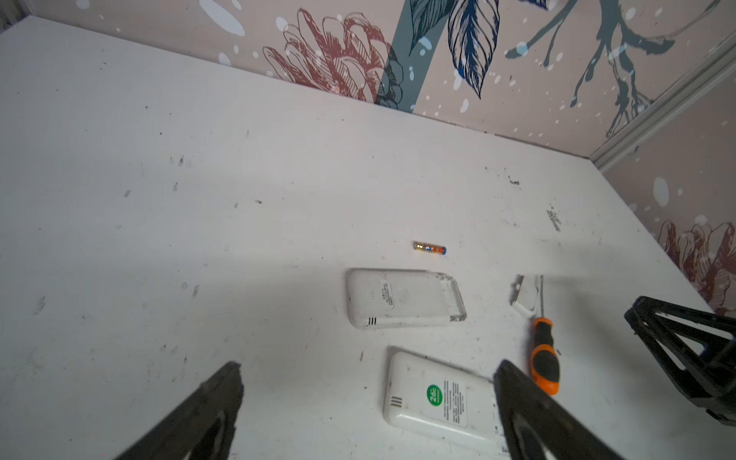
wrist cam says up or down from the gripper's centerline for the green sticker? down
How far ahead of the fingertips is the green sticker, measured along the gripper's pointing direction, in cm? 8
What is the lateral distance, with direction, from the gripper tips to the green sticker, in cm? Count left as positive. -6
